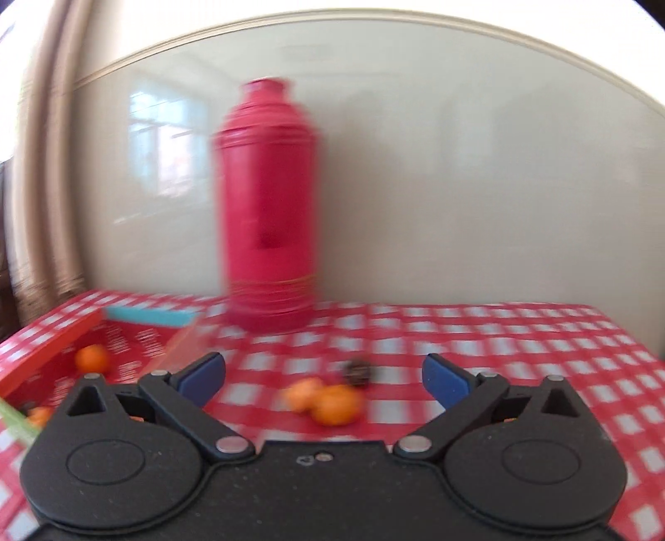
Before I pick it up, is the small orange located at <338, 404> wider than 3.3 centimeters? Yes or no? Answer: Yes.
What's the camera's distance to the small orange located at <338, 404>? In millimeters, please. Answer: 253 millimeters.
